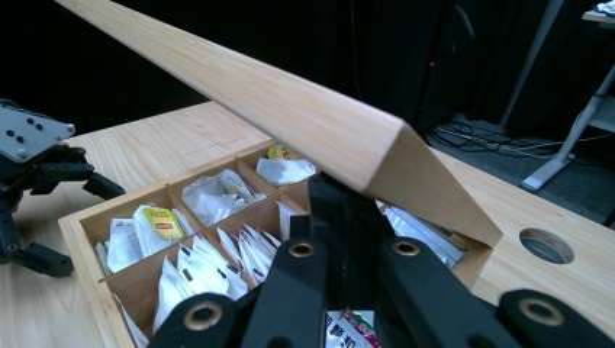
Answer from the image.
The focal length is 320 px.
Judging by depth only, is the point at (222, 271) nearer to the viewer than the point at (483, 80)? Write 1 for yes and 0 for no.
1
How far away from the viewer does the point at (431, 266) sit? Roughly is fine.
about 0.06 meters
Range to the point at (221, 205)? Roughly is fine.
about 0.26 meters
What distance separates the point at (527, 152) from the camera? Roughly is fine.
about 1.87 meters
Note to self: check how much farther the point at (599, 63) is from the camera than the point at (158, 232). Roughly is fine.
about 1.47 meters
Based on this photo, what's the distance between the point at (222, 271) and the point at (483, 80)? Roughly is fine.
about 2.39 meters
